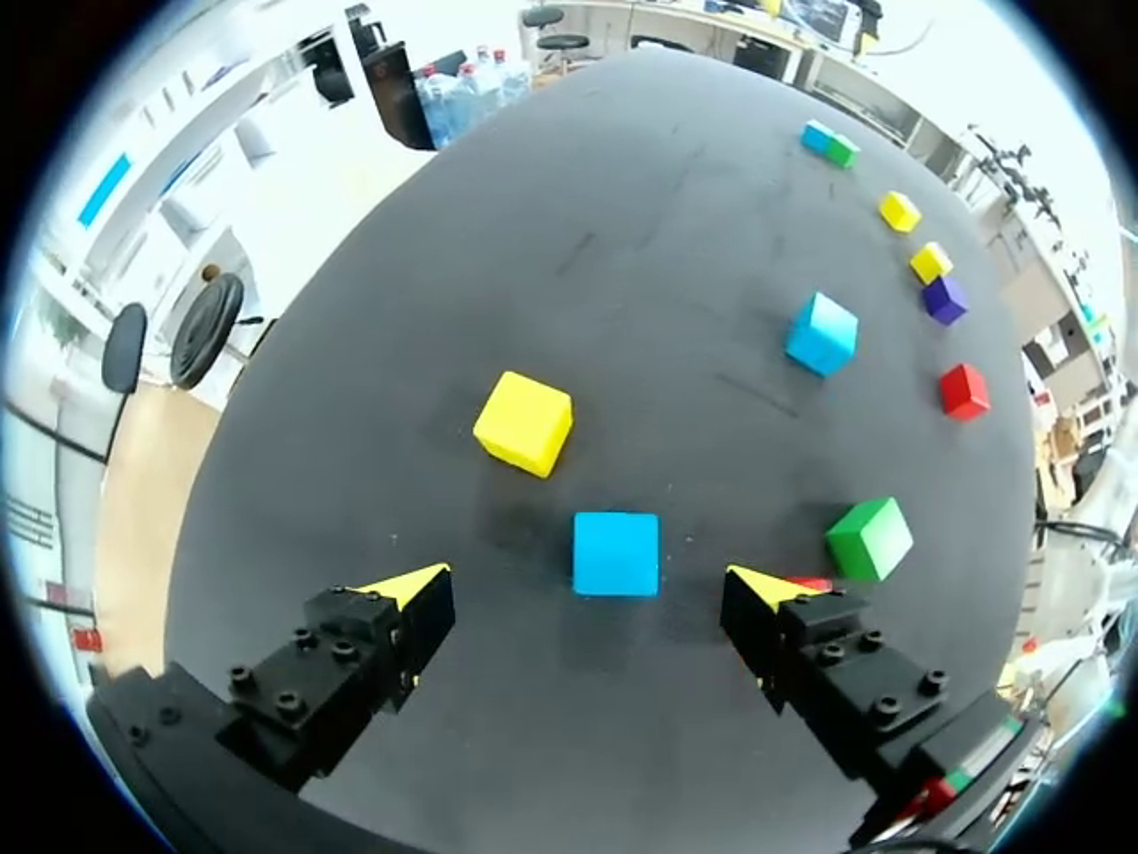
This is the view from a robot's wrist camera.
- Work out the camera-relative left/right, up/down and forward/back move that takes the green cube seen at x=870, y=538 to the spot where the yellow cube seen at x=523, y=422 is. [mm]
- left 152 mm; up 51 mm; forward 15 mm
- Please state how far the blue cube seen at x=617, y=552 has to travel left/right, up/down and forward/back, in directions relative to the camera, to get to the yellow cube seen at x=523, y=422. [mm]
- left 35 mm; up 47 mm; forward 14 mm
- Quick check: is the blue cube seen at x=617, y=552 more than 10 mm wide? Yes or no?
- yes
